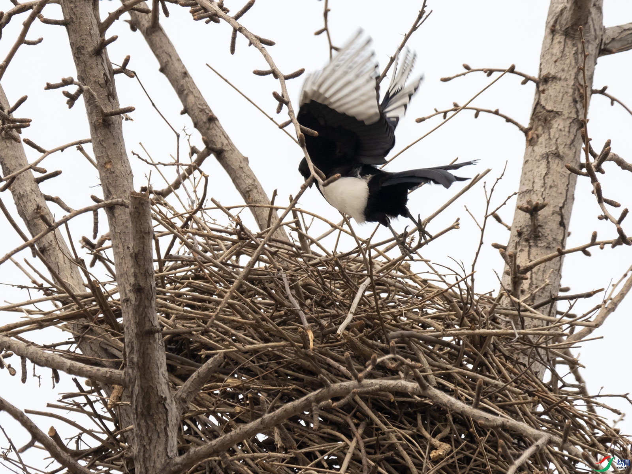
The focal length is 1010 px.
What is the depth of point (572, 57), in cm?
206.6
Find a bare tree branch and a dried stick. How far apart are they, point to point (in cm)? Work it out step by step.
Bare tree branch: pixel (205, 119), depth ≈ 218.0 cm
Dried stick: pixel (448, 117), depth ≈ 149.2 cm
Gap across the image ≈ 44.2 cm
Depth gap = 218.0 - 149.2 = 68.8 cm
Straight-line distance = √(gap across the image² + depth gap²) = √(44.2² + 68.8²) = 81.8 cm
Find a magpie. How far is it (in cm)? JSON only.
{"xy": [363, 136], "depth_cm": 167.6}
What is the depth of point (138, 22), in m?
2.261
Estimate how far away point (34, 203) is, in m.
1.795
